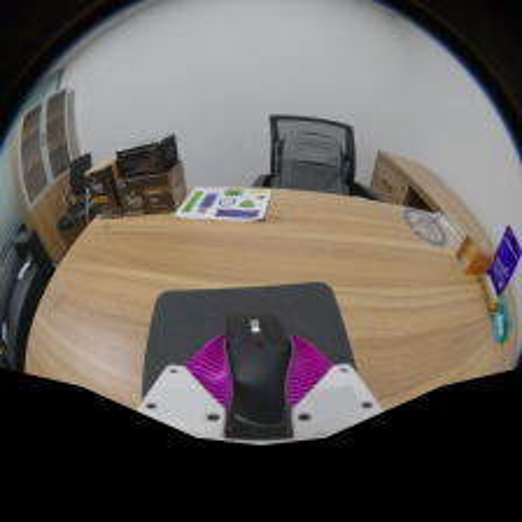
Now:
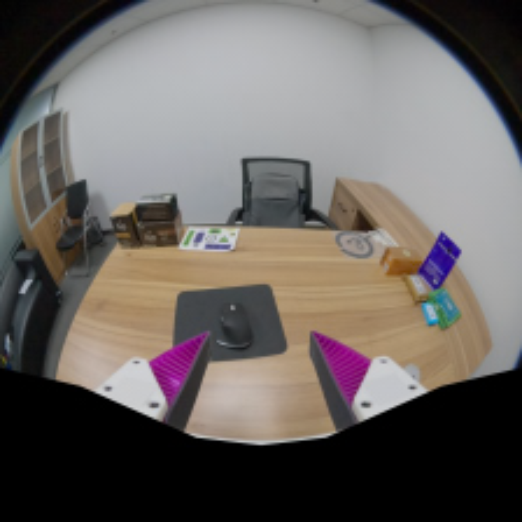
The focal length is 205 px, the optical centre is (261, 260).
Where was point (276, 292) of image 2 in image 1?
[339, 298]
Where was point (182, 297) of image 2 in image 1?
[166, 301]
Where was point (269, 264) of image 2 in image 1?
[323, 245]
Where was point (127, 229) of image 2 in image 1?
[104, 190]
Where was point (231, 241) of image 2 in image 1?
[259, 206]
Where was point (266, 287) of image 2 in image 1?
[325, 289]
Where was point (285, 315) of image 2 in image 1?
[360, 345]
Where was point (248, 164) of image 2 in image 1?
[277, 122]
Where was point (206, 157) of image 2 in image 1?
[225, 122]
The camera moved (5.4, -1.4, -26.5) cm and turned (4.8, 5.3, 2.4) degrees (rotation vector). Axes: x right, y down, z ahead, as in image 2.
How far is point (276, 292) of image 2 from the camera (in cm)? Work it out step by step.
In image 1: (339, 298)
Lens distortion: too large to triangulate
Estimated depth ≈ 54.7 cm
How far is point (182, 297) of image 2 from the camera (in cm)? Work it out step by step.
In image 1: (166, 301)
Lens distortion: too large to triangulate
Estimated depth ≈ 51.2 cm
